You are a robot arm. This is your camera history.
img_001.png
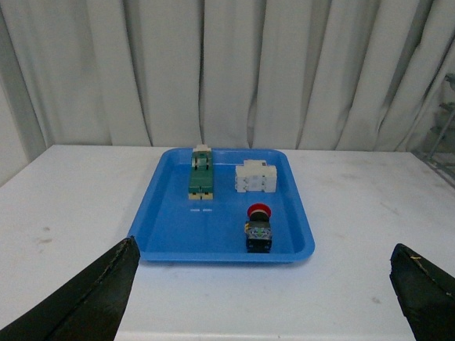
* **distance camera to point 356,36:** 61.3 centimetres
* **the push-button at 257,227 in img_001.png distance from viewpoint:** 45.2 centimetres
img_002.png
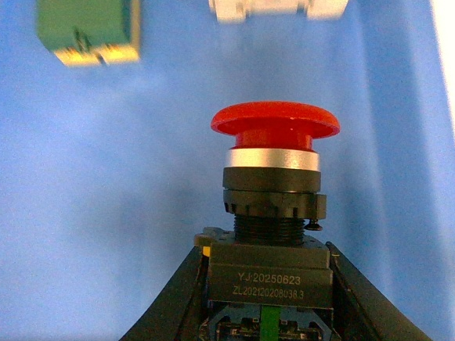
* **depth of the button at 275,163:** 8.0 centimetres
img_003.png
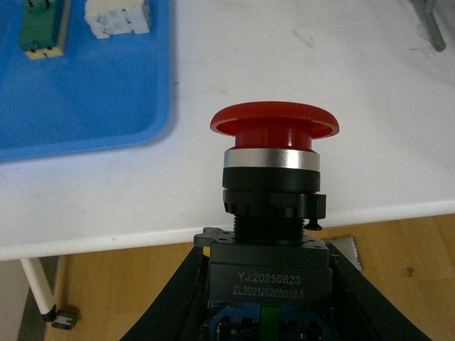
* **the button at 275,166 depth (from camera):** 7.9 centimetres
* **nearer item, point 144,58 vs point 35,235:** Point 35,235
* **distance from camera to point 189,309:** 6.8 centimetres
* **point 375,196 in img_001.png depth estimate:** 59.3 centimetres
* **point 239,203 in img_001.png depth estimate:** 57.0 centimetres
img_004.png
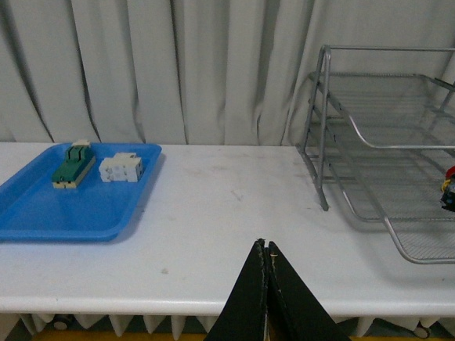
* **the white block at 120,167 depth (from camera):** 63.1 centimetres
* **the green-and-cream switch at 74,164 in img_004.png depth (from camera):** 64.8 centimetres
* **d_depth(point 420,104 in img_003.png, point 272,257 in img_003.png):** 27.9 centimetres
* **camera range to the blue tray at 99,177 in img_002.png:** 17.1 centimetres
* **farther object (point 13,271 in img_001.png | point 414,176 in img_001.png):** Point 414,176 in img_001.png
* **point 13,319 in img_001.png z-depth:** 36.7 centimetres
